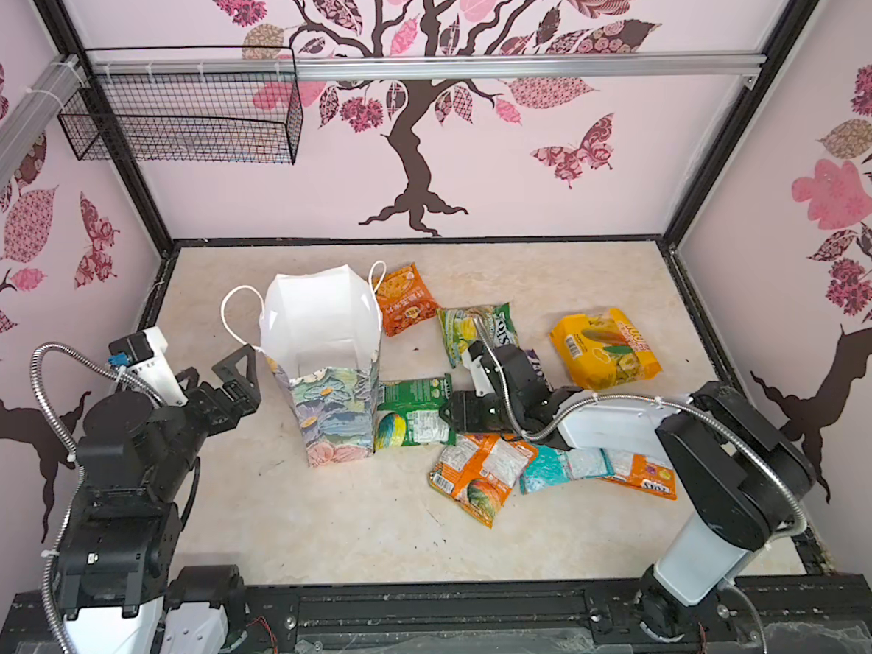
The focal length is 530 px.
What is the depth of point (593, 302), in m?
1.121
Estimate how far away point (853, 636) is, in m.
0.742
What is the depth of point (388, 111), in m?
1.040
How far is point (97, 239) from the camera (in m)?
1.005
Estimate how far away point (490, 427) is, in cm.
83.1
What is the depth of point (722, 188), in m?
1.113
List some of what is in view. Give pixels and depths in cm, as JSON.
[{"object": "yellow corn snack bag", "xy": [598, 347], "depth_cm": 98.6}, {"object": "black base frame", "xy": [819, 641], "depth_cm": 74.1}, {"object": "black wire basket", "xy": [222, 117], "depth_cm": 81.4}]
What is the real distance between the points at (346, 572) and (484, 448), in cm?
28.9
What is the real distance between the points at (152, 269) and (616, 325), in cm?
101.1
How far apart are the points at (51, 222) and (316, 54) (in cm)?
52.2
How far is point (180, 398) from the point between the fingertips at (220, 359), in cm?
10.5
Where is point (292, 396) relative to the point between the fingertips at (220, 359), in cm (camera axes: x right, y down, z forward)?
8.0, 5.7, 4.9
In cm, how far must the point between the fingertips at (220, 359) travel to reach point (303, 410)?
14.7
